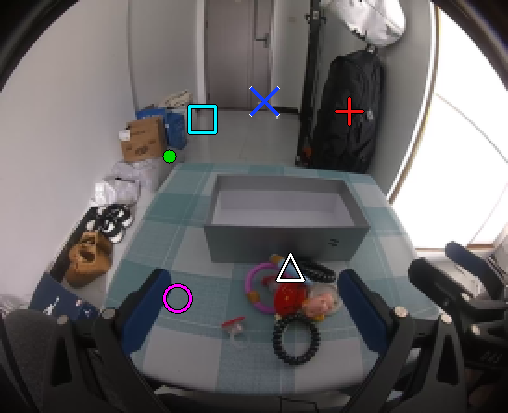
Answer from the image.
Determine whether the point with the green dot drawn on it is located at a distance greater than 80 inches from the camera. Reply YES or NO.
NO
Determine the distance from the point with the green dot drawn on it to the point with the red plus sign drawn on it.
39.9 inches
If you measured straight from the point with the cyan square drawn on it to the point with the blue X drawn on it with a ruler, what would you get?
32.8 inches
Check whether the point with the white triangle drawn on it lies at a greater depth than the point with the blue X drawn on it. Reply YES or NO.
NO
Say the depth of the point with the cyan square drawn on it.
77.8 inches
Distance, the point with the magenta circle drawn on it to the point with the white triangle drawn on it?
4.9 inches
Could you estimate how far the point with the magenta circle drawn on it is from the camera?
7.3 inches
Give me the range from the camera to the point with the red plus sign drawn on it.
16.9 inches
